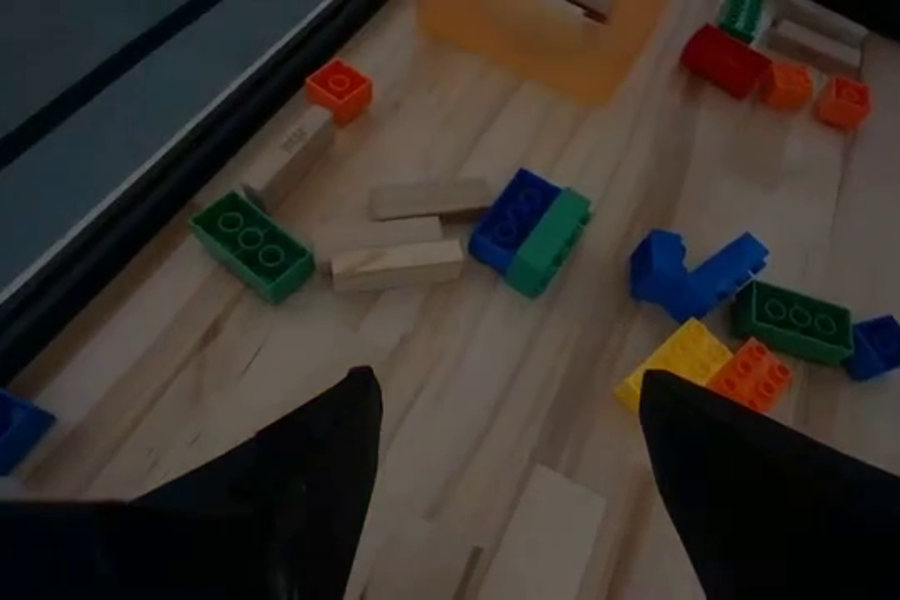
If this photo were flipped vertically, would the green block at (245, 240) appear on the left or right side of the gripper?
left
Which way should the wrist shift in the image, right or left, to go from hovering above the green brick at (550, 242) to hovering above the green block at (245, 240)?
left
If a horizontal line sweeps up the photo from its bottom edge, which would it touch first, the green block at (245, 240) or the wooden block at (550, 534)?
the wooden block
